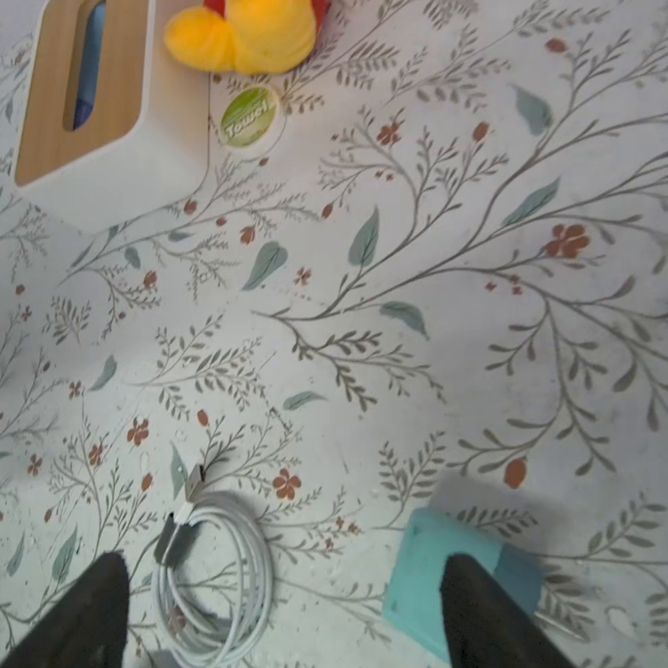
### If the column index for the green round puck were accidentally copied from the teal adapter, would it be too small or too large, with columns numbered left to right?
Too large.

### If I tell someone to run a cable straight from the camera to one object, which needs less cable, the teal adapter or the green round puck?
The teal adapter.

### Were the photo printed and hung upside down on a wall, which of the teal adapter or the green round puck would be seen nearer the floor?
The green round puck.

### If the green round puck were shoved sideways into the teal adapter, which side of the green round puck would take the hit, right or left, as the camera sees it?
Right.

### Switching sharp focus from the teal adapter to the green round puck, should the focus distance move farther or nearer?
Farther.

